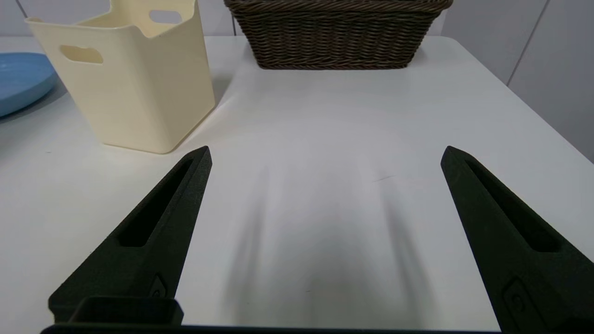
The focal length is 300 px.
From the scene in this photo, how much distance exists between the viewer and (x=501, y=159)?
0.902 feet

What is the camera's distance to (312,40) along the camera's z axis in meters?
0.411

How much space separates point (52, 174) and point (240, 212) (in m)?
0.188

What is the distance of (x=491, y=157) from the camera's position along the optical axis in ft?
0.912

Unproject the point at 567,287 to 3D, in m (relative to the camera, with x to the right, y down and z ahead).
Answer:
(0.061, 0.027, 0.068)

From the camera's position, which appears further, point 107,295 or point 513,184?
point 513,184

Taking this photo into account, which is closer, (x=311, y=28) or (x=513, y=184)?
(x=513, y=184)

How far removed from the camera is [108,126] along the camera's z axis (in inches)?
11.14

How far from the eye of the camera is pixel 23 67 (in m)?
0.426

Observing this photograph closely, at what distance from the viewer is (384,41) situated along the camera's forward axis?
40.7 centimetres

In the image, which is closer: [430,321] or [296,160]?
[430,321]

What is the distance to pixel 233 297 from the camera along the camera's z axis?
0.589 feet

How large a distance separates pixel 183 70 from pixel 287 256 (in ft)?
0.659

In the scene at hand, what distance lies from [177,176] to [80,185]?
0.212m

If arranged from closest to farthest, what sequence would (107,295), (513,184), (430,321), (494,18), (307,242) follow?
(107,295) → (430,321) → (307,242) → (513,184) → (494,18)

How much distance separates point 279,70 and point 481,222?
39.1 cm

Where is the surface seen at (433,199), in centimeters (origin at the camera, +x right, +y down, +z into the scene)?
(10.8, 2.4, 23.6)

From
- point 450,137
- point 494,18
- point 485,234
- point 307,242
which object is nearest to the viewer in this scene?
point 485,234

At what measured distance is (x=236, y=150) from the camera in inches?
11.65

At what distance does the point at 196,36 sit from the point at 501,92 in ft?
1.214

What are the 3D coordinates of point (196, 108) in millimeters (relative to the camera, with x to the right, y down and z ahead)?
(-108, -65, 320)

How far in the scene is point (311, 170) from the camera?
0.270 metres

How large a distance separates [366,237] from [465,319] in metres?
0.073
